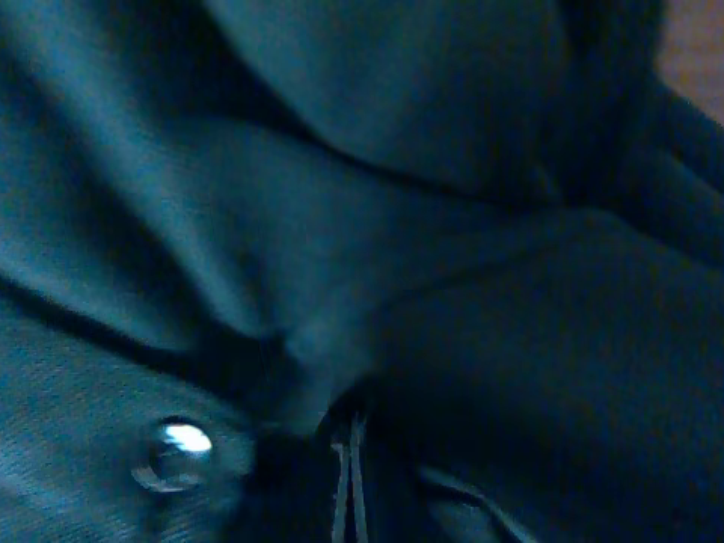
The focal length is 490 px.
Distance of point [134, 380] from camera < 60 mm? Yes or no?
no

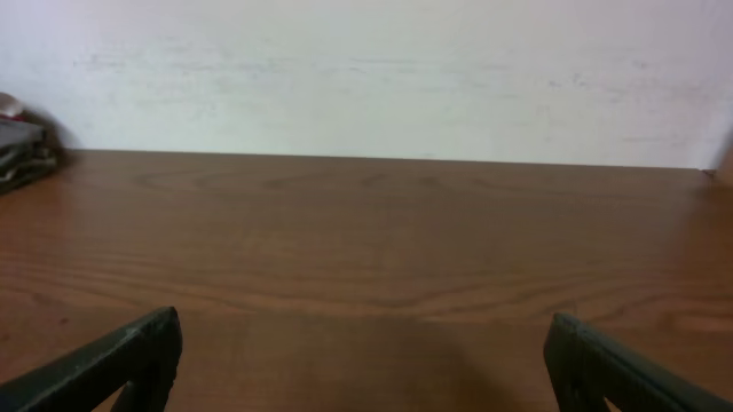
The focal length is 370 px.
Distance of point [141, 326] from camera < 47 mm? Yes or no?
no

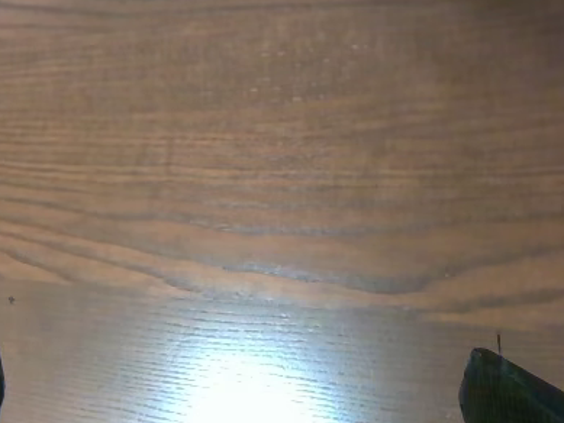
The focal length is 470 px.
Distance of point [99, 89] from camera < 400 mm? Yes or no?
yes

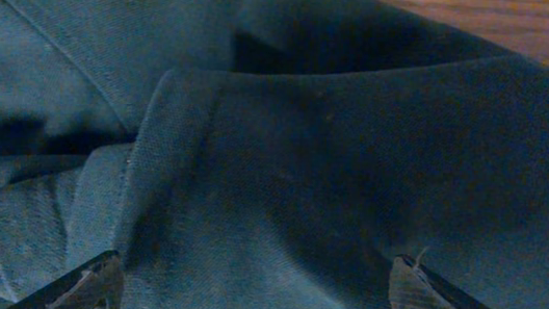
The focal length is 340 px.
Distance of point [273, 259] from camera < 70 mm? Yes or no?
no

